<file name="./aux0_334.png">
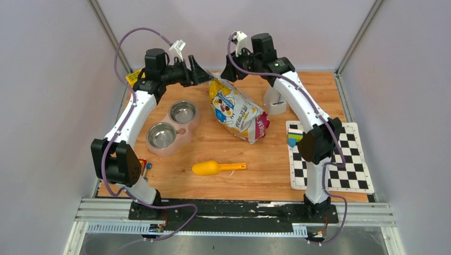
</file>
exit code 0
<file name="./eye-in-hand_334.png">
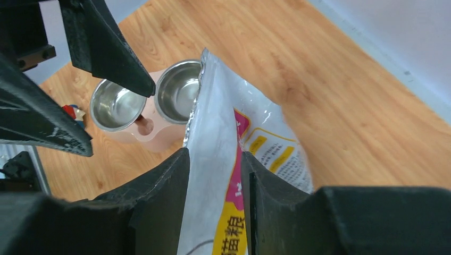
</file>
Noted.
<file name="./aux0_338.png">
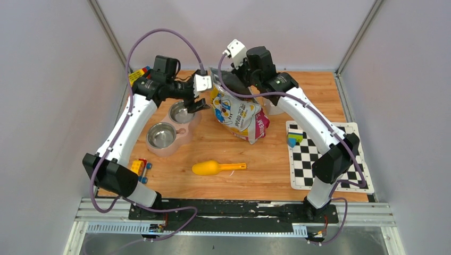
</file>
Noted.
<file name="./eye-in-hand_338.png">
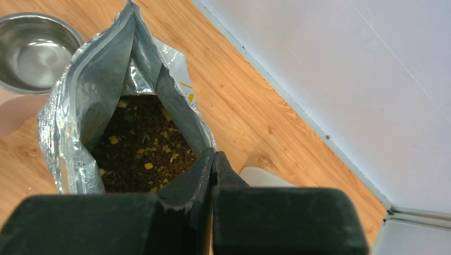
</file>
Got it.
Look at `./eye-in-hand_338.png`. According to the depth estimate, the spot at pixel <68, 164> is 0.142 meters from the camera.
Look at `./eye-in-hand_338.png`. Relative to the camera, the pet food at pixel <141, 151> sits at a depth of 0.281 meters.
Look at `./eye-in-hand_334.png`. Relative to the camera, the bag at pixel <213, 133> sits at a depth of 0.167 meters.
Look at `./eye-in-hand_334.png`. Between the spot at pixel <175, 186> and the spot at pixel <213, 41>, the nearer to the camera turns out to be the spot at pixel <175, 186>.
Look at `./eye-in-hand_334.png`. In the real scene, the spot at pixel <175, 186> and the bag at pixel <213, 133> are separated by 0.066 meters, point to point.
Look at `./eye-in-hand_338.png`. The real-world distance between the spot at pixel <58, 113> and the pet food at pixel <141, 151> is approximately 0.146 meters.
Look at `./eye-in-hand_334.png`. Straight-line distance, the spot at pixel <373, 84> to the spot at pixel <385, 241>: 0.463 meters.
